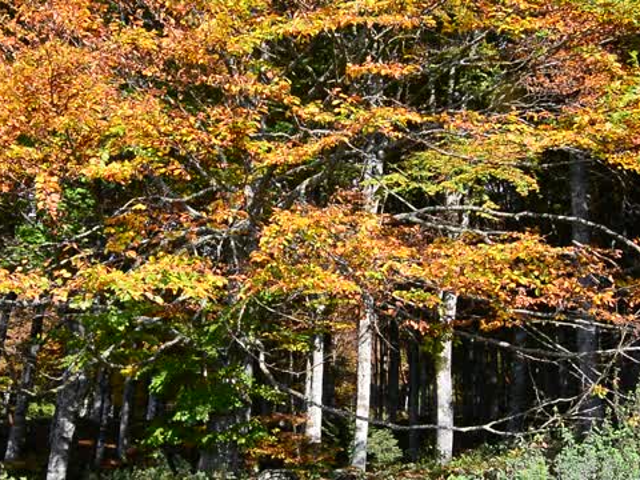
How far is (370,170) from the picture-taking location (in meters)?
10.9

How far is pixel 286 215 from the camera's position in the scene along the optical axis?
24.7 ft

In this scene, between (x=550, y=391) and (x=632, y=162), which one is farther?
(x=550, y=391)

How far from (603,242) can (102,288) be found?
16555 mm

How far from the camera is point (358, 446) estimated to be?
1363 centimetres

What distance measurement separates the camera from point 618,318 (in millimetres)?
9399

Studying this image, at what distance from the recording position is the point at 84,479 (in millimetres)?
15961

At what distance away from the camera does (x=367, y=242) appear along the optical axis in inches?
303

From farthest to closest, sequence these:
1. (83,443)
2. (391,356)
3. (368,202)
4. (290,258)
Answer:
1. (391,356)
2. (83,443)
3. (368,202)
4. (290,258)

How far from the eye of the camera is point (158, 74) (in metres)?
9.32

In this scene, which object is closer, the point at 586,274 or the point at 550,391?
the point at 586,274

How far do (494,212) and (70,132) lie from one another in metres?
5.82

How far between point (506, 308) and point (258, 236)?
384cm

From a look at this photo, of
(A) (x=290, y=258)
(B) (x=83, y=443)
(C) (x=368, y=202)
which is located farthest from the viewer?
(B) (x=83, y=443)

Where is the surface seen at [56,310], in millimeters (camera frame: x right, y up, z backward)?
(-4859, -1293, -11827)

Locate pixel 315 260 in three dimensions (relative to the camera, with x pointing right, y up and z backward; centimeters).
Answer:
(-6, -25, -774)

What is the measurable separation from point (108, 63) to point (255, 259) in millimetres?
3702

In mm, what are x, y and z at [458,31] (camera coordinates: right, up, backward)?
(2296, 3470, -10496)

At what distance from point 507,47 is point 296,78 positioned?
417 centimetres

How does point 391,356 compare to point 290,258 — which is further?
point 391,356

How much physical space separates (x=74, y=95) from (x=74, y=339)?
3.58 metres

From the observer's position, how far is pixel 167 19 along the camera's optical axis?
9.95 m

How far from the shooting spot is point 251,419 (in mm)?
10576
